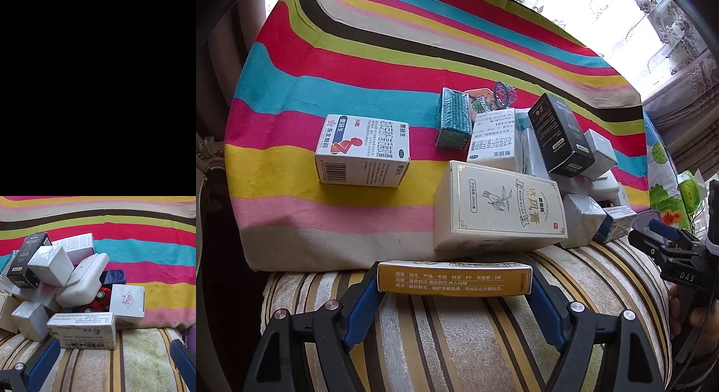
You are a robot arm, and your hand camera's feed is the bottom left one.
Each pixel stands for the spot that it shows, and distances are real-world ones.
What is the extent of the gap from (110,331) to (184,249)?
0.245 metres

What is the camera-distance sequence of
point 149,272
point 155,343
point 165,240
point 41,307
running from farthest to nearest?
point 165,240 > point 149,272 > point 41,307 > point 155,343

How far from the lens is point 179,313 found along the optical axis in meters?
0.169

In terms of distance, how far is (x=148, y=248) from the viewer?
23.7 centimetres

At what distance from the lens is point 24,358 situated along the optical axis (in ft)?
0.404

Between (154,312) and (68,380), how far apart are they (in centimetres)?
14.6

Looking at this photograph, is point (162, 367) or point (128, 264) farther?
point (128, 264)

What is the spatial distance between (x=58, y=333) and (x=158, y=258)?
0.209 m

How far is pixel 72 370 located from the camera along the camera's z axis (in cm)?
10.9

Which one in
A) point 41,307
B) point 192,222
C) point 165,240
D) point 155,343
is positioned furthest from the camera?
point 192,222

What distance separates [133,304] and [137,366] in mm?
68

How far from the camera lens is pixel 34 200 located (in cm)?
38.5

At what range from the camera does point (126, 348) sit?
0.129 meters

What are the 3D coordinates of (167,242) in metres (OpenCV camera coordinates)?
(0.148, -0.117, 0.242)

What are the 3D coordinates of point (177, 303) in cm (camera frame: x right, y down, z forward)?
(12.3, 1.4, 17.7)

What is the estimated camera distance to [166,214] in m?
0.302

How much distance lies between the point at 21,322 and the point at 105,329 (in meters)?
0.112

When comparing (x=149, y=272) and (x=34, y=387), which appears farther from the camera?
(x=149, y=272)

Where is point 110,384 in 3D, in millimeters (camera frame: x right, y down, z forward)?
(9, 77, 93)

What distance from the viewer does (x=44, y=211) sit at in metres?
0.371

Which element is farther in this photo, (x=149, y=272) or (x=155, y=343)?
(x=149, y=272)

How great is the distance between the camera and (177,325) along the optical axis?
165 millimetres

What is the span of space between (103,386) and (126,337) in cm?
7.1
